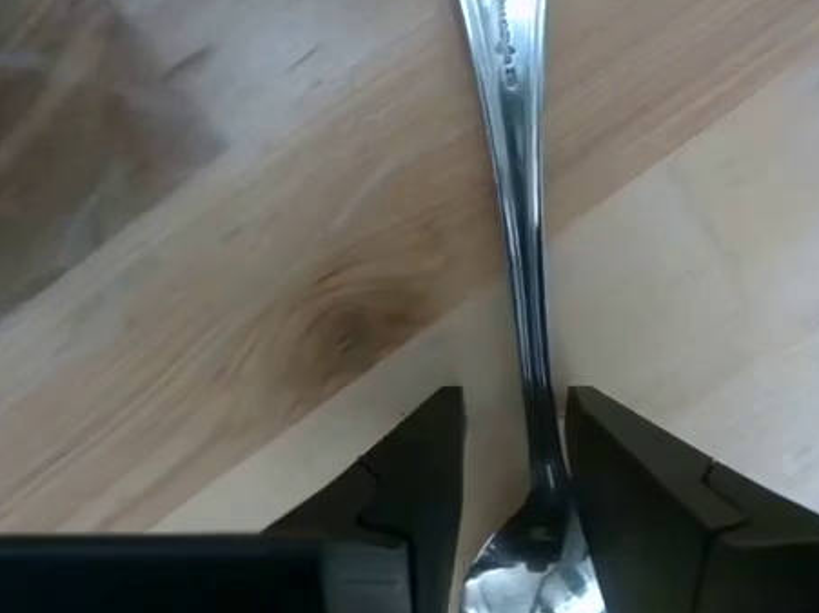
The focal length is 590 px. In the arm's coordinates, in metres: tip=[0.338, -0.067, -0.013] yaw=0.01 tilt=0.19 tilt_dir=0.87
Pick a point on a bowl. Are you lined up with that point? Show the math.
Bowl: pixel (529, 588)
Spot straight below the gripper: (520, 413)
Offset right in the image ≈ 0.002 m
Offset up in the image ≈ -0.035 m
Image right, in the arm's axes = (cos(yaw), sin(yaw)) = (cos(0.01), sin(0.01)) = (1.000, 0.010)
Image up, in the arm's axes = (-sin(yaw), cos(yaw)) = (-0.010, 1.000)
Move = offset right * image right + offset up * image up = 0.002 * (1.000, 0.010) + (-0.035) * (-0.010, 1.000) = (0.002, -0.035) m
Target = tip + move = (0.338, -0.067) + (0.002, -0.035) = (0.340, -0.102) m
Length of the move = sqrt(0.002^2 + (-0.035)^2) = 0.035 m
Lined up (within 0.02 m)? 0.035 >= 0.02, so no
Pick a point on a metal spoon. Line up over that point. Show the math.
Metal spoon: pixel (507, 162)
Spot straight below the gripper: (520, 413)
Offset right in the image ≈ -0.004 m
Offset up in the image ≈ 0.046 m
Image right, in the arm's axes = (cos(yaw), sin(yaw)) = (cos(0.01), sin(0.01)) = (1.000, 0.010)
Image up, in the arm's axes = (-sin(yaw), cos(yaw)) = (-0.010, 1.000)
Move = offset right * image right + offset up * image up = -0.004 * (1.000, 0.010) + 0.046 * (-0.010, 1.000) = (-0.004, 0.046) m
Target = tip + move = (0.338, -0.067) + (-0.004, 0.046) = (0.334, -0.021) m
Length of the move = sqrt((-0.004)^2 + 0.046^2) = 0.046 m
Already lined up (within 0.02 m)? 0.046 >= 0.02, so no
